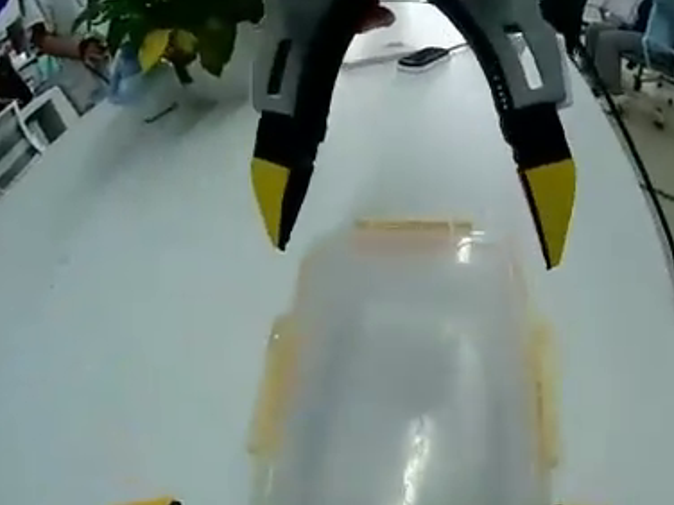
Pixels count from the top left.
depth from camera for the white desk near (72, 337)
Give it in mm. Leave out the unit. 278
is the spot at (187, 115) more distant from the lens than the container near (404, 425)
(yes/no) Yes
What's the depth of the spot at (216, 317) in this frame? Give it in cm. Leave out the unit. 26.1
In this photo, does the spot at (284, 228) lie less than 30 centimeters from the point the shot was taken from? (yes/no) Yes
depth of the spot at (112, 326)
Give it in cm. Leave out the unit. 27.6
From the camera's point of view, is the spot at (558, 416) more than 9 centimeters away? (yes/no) Yes
